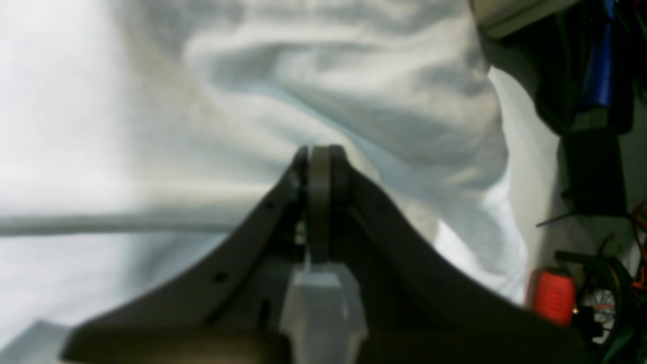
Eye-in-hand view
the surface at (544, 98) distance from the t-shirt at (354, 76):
0.15 m
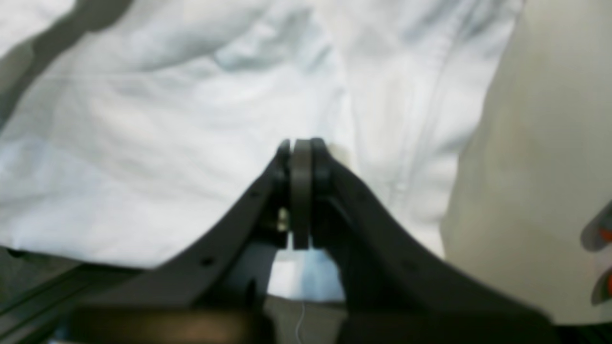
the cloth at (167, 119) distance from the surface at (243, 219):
0.10 m
